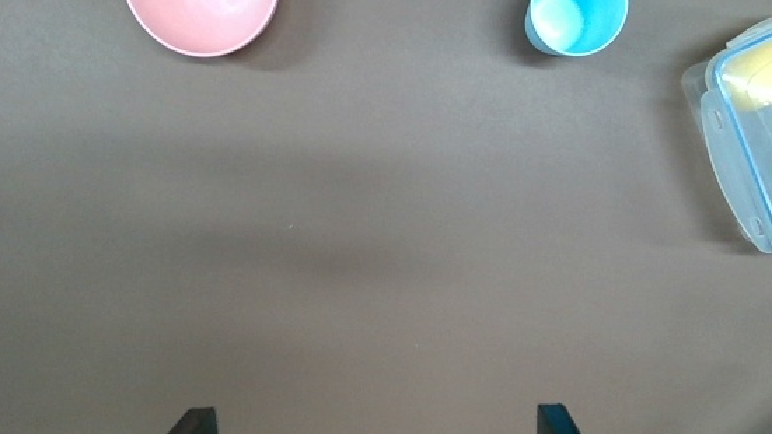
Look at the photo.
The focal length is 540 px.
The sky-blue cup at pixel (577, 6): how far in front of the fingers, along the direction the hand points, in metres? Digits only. 0.357
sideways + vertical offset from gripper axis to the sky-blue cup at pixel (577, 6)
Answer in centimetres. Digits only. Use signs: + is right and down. (16.3, -21.1)
